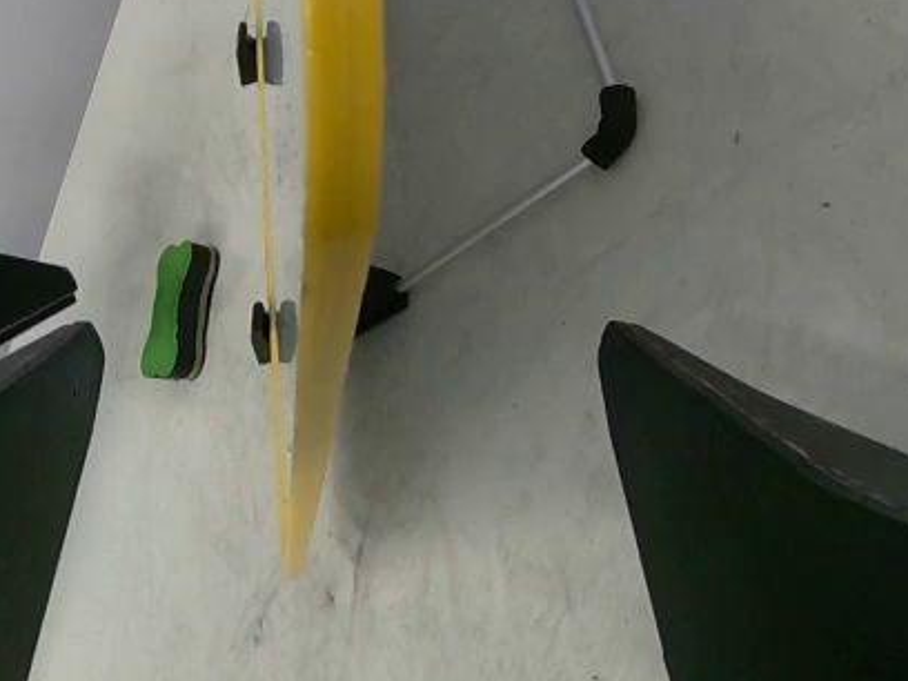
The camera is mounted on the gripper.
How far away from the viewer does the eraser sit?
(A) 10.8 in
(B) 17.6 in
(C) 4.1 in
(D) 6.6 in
(B) 17.6 in
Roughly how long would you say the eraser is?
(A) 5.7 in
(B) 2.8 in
(B) 2.8 in
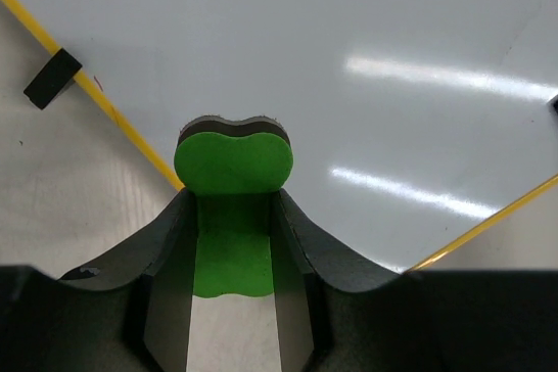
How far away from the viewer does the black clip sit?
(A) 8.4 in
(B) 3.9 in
(A) 8.4 in
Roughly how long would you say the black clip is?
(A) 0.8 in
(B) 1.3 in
(B) 1.3 in
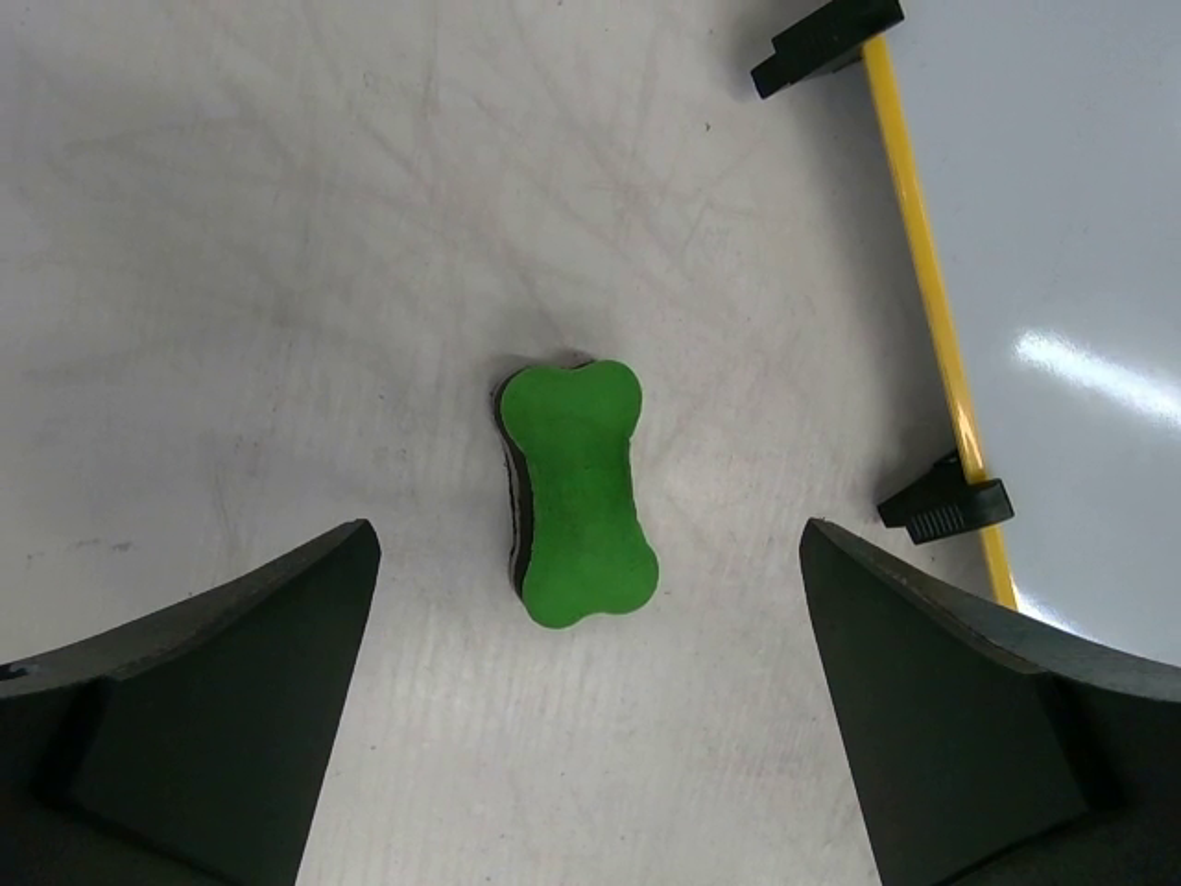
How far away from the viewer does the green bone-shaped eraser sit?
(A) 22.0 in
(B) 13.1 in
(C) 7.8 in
(C) 7.8 in
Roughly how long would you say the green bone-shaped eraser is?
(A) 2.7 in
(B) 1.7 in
(A) 2.7 in
